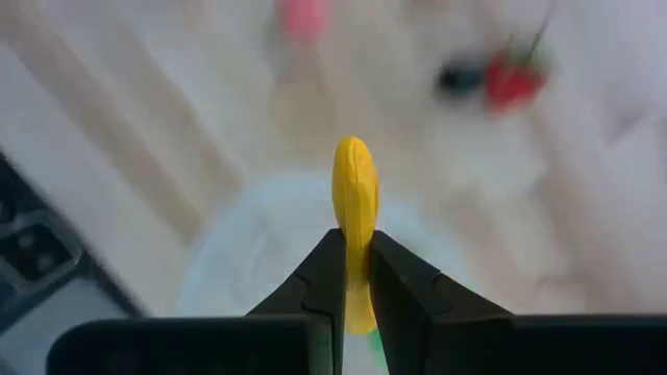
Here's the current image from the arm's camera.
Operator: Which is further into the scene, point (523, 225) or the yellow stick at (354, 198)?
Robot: point (523, 225)
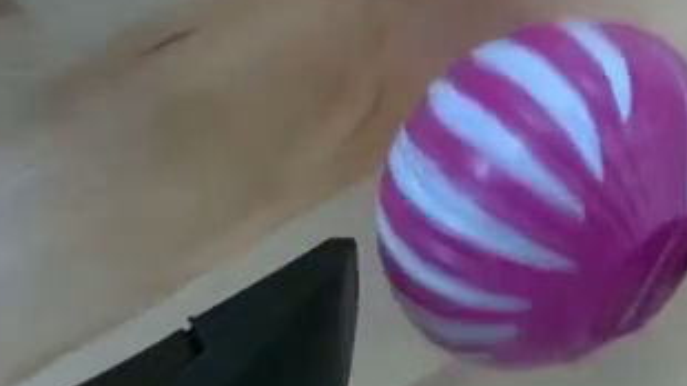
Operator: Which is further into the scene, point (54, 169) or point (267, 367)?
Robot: point (54, 169)
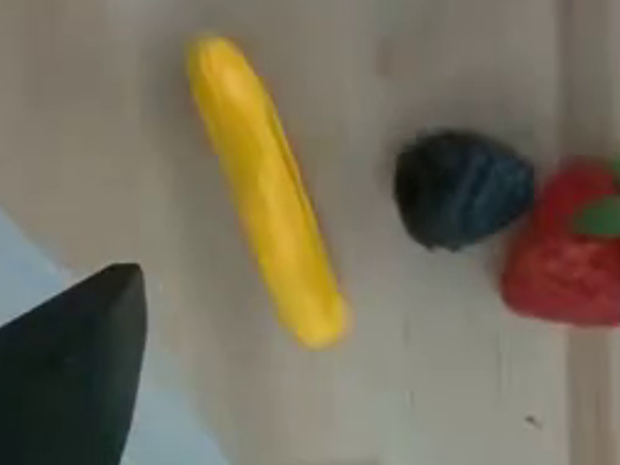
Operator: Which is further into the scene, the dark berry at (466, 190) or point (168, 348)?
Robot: point (168, 348)
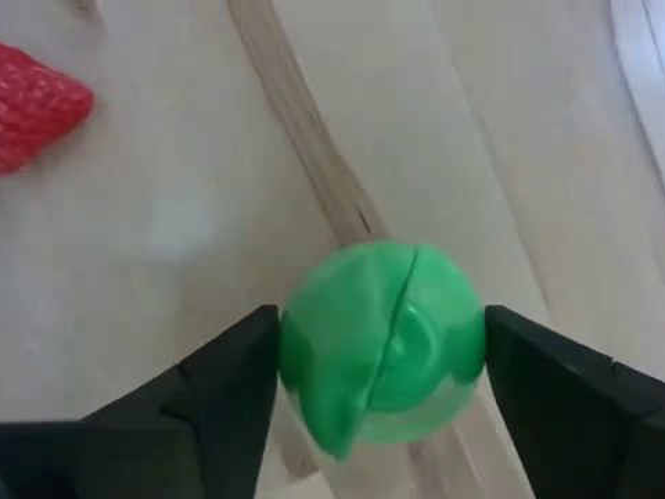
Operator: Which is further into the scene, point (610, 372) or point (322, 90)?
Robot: point (322, 90)
